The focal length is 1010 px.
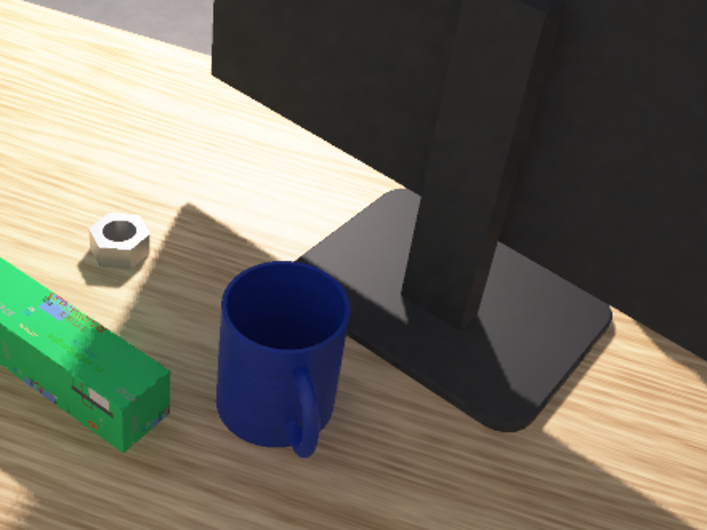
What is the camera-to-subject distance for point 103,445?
0.658 meters

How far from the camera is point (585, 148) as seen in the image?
0.626 m

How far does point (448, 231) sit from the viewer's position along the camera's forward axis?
70.4 centimetres

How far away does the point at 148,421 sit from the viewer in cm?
66.1

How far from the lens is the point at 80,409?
0.657 meters

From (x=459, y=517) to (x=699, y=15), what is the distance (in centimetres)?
34.1

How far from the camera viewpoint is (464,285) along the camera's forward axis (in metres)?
0.721

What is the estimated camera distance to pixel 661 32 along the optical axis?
553 millimetres

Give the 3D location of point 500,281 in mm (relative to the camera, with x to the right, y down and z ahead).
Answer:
(117, 13, 794)

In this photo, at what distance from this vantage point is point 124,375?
25.34 inches

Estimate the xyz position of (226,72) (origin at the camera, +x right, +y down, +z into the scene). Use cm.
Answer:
(-10.1, -15.4, 80.8)

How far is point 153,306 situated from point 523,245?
0.887 feet

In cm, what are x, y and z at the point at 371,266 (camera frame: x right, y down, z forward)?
(1.4, 0.1, 78.9)

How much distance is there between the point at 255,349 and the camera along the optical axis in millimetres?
610
